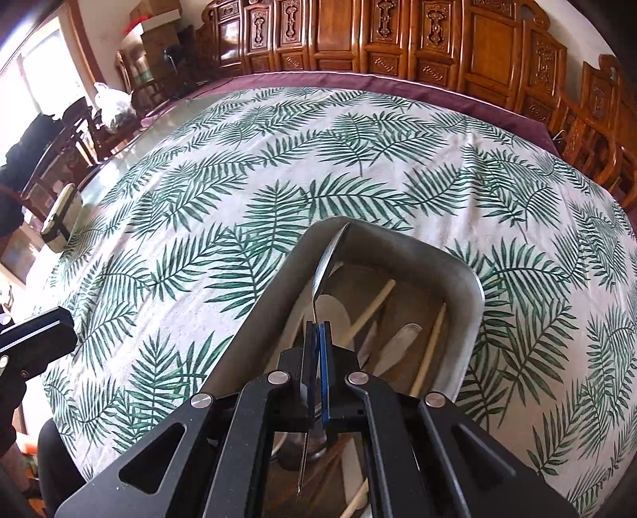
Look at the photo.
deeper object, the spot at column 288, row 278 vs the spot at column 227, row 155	The spot at column 227, row 155.
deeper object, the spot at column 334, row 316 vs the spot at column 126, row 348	The spot at column 126, row 348.
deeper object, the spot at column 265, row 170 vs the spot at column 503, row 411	The spot at column 265, row 170.
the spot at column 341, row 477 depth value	5 inches.
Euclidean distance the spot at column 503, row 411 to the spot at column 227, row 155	18 inches.
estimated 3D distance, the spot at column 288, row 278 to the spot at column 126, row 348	8 inches.
